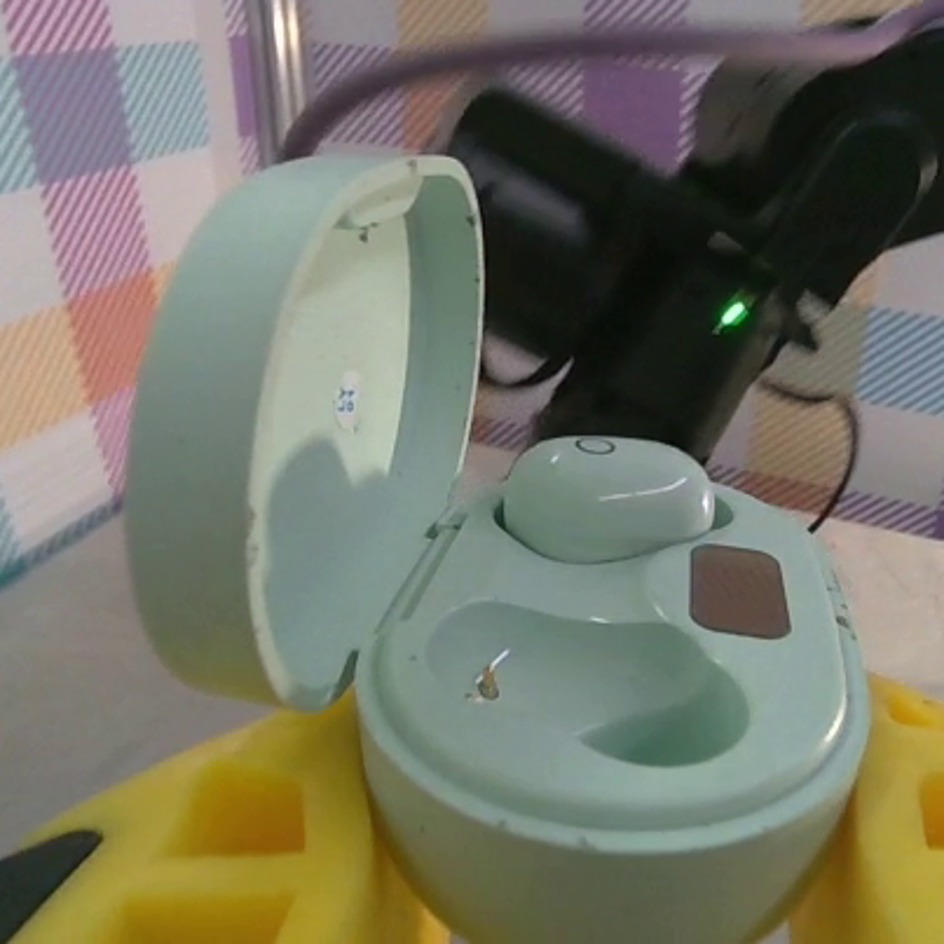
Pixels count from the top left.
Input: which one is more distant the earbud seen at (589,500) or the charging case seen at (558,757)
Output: earbud
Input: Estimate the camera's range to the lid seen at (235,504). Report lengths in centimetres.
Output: 5.8
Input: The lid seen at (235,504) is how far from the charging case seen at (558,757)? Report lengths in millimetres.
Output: 26
